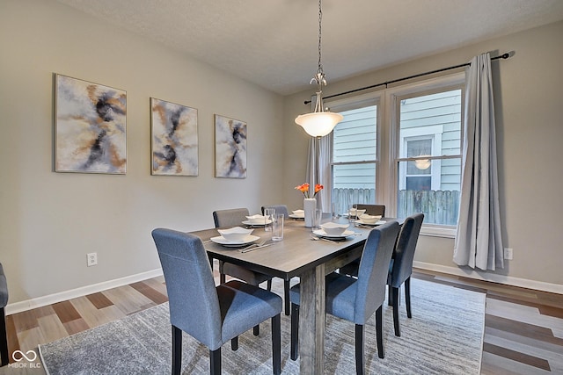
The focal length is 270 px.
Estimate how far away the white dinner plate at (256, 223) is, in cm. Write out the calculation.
Edge pixels: (242, 222), (271, 222)
True size ≈ 22.8 cm
Apparent size = 271 - 242 = 29 px
Depth = focal length * true size / apparent size = 270 * 22.8 / 29 = 212.3 cm
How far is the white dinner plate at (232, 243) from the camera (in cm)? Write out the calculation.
Edge pixels: (210, 240), (259, 238)
True size ≈ 28.0 cm
Apparent size = sqrt((259 - 210)^2 + (240 - 238)^2) = 49 px
Depth = focal length * true size / apparent size = 270 * 28.0 / 49 = 154.3 cm
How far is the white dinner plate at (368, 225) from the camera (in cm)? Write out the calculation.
Edge pixels: (355, 222), (386, 221)
True size ≈ 25.6 cm
Apparent size = sqrt((386 - 355)^2 + (222 - 221)^2) = 31 px
Depth = focal length * true size / apparent size = 270 * 25.6 / 31 = 223.0 cm
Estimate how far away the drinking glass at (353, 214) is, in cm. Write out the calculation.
Edge pixels: (353, 203), (353, 222)
True size ≈ 16.8 cm
Apparent size = 222 - 203 = 19 px
Depth = focal length * true size / apparent size = 270 * 16.8 / 19 = 238.7 cm
